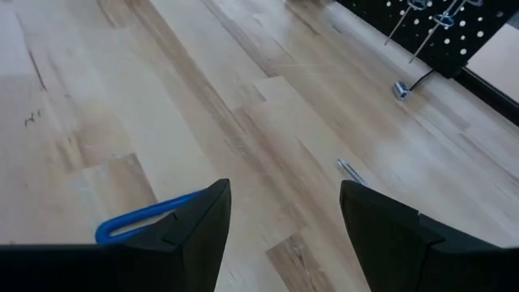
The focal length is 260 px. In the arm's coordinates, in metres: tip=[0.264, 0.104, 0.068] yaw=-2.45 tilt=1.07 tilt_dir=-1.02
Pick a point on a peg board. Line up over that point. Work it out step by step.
Peg board: at (455, 43)
Going straight down, the gripper lands at: (248, 253)
Error right in the picture ≈ 0.265 m
Error up in the picture ≈ 0.281 m
Picture right, in the arm's axes = (cos(yaw), sin(yaw)) = (cos(-2.45), sin(-2.45)) = (-0.770, -0.638)
Picture up, in the arm's axes = (-sin(yaw), cos(yaw)) = (0.638, -0.770)
Move = error right × picture right + error up × picture up = 0.265 × (-0.770, -0.638) + 0.281 × (0.638, -0.770) = (-0.025, -0.385) m
Target = tip + move = (0.264, 0.104) + (-0.025, -0.385) = (0.239, -0.281) m
Length of the move = √((-0.025)² + (-0.385)²) = 0.386 m
Lined up already (within 0.02 m)? 0.386 ≥ 0.02, so no
